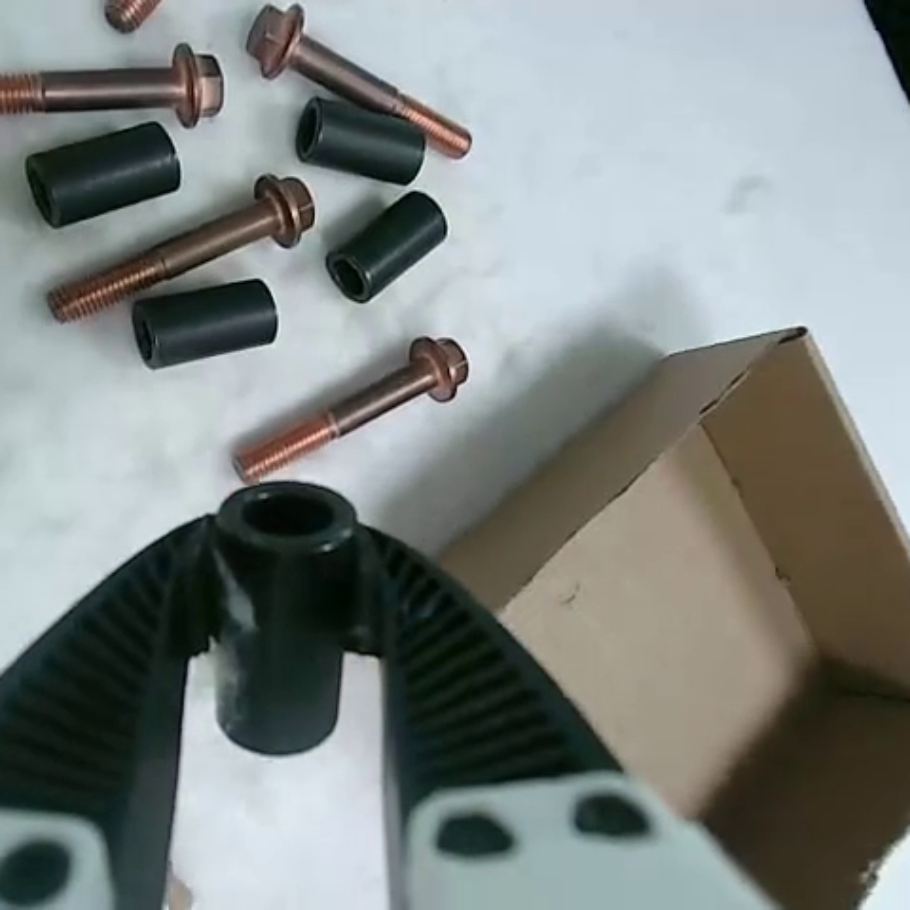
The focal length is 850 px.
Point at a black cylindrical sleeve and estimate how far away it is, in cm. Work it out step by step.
Position in the image: (283, 636)
Edges: (286, 484), (286, 753)
Span in the image = 753 - 484 = 269 px
True span ≈ 4.1 cm
Depth = focal length * true span / span in the image = 850 * 4.1 / 269 = 13.0 cm
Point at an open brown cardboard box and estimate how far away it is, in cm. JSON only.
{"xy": [662, 571], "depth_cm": 29.5}
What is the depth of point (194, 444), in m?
0.232
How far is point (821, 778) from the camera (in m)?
0.300
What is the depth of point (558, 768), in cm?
8.8
